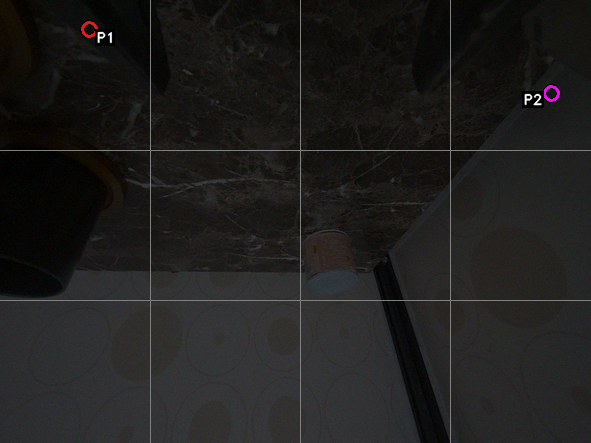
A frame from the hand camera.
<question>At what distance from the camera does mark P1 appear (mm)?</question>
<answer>approx. 63 mm</answer>
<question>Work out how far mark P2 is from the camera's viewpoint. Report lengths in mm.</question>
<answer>approx. 249 mm</answer>
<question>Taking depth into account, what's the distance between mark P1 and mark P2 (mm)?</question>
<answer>approx. 363 mm</answer>
